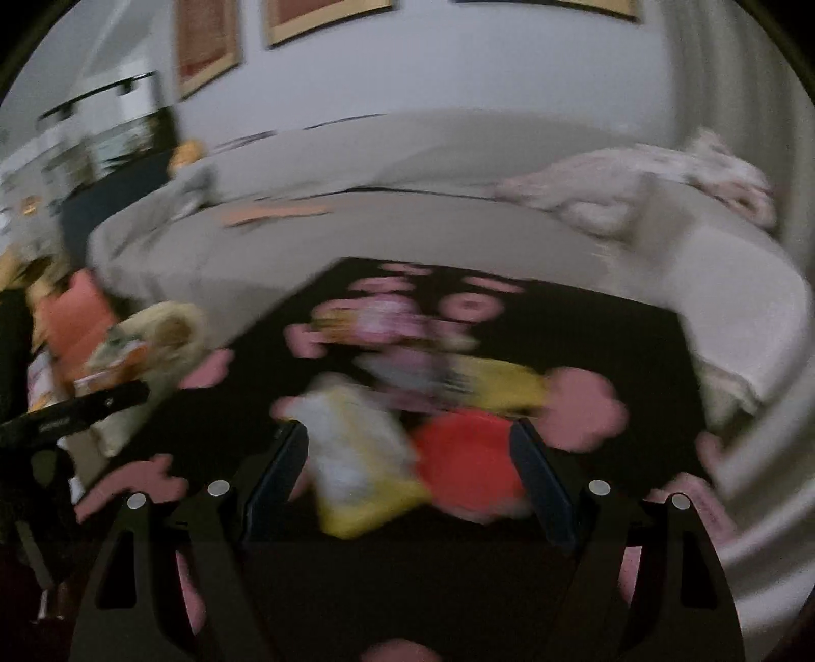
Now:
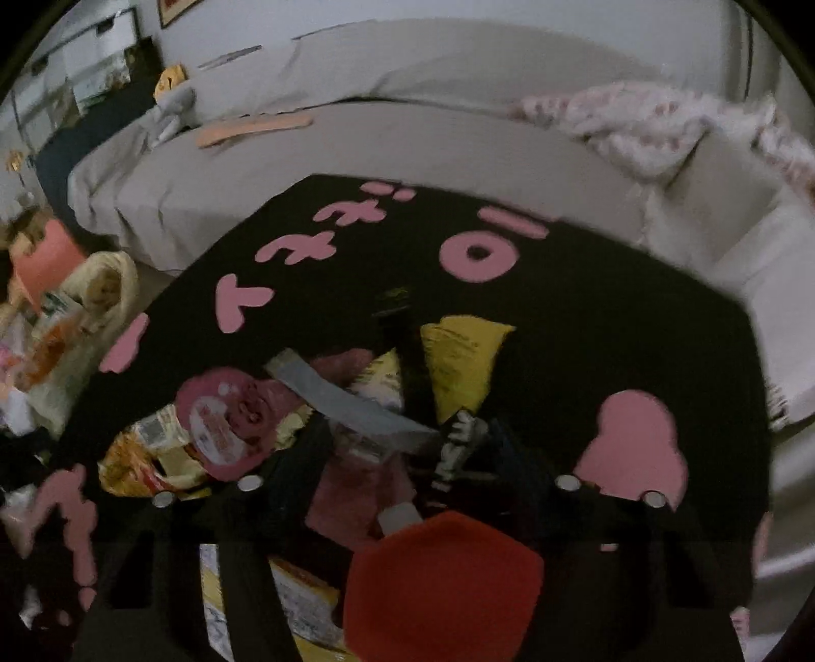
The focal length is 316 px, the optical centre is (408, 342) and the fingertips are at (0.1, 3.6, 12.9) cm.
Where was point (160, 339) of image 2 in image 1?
[244, 365]
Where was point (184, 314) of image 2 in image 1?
[261, 351]
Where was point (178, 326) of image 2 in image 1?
[260, 357]
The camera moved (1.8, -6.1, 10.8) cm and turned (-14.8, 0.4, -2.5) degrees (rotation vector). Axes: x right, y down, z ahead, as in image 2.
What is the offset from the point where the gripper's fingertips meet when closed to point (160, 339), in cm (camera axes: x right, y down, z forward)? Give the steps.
Same point in image 1: (244, 365)
Lens distortion: too large to triangulate
Depth by eye: about 20.4 cm
Right of the camera: about -20.8 cm
Down from the camera: about -0.3 cm
From the fingertips = (right, down, depth) - fingertips = (-20.8, -0.3, 20.4) - (0.1, 3.6, 12.9) = (-20.9, -3.9, 7.5) cm
Between the fingers? no
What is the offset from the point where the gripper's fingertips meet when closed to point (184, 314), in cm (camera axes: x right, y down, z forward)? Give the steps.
Same point in image 1: (261, 351)
Lens distortion: too large to triangulate
Depth by eye: about 21.7 cm
Right of the camera: about -18.9 cm
Down from the camera: about -2.3 cm
From the fingertips = (right, down, depth) - fingertips = (-18.9, -2.3, 21.7) - (0.1, 3.6, 12.9) = (-19.0, -5.9, 8.8) cm
Between the fingers? no
